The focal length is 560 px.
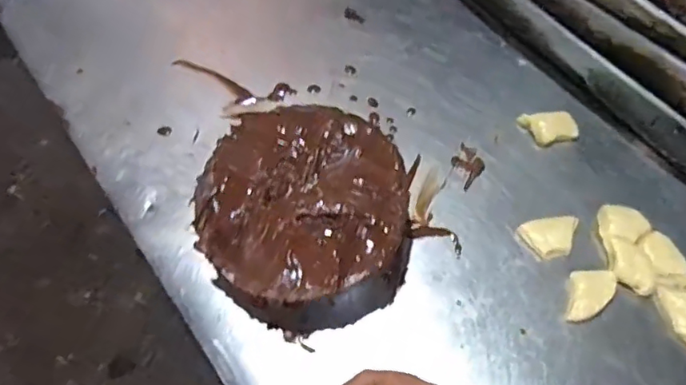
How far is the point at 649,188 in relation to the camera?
54.4 centimetres

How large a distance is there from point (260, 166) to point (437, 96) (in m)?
0.23

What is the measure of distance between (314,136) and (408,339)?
0.20m

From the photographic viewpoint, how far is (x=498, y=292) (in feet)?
1.65

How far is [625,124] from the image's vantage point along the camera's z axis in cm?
57.1

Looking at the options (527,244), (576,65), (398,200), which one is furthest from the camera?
(576,65)

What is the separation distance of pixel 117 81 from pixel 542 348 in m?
0.51

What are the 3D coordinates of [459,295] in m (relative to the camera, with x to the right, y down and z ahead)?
(0.105, 0.093, 0.503)

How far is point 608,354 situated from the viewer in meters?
0.48

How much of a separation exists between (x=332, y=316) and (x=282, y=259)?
0.255 feet

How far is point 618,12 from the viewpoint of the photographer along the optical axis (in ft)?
1.66

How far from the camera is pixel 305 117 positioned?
0.51 metres

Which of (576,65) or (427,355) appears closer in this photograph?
(427,355)

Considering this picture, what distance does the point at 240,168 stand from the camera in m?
0.50

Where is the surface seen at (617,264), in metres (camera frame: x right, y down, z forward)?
(0.249, 0.066, 0.505)

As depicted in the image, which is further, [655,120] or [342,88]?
[342,88]

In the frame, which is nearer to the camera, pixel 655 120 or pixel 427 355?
pixel 427 355

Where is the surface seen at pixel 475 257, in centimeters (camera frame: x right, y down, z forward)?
(12.3, 6.1, 51.9)

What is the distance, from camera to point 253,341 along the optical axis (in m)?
0.49

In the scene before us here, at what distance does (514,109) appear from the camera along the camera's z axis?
59.7 cm

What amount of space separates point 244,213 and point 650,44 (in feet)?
1.28

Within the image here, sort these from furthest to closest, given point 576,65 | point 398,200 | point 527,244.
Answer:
point 576,65, point 527,244, point 398,200

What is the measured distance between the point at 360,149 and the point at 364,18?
0.22m
